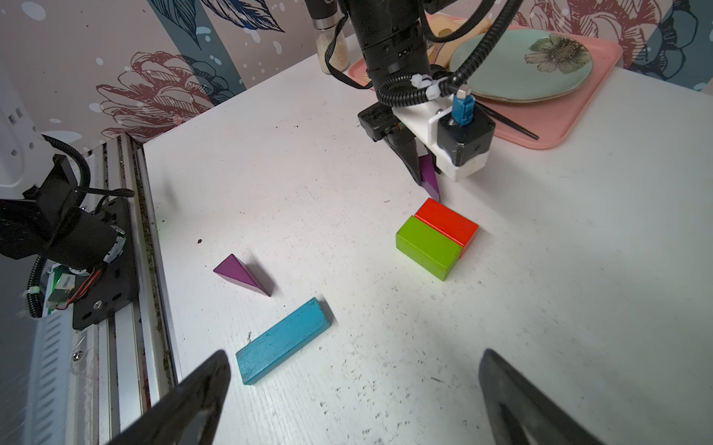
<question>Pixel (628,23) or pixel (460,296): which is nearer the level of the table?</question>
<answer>pixel (460,296)</answer>
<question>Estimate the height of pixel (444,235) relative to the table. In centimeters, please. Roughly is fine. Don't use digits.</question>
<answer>three centimetres</answer>
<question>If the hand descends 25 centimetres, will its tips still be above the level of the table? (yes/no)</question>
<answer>no</answer>
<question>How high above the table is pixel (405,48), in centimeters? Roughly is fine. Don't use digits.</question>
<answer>fifteen centimetres</answer>
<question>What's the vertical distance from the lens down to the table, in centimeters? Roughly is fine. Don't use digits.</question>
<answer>twenty-six centimetres</answer>
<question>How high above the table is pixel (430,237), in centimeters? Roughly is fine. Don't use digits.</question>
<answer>three centimetres</answer>
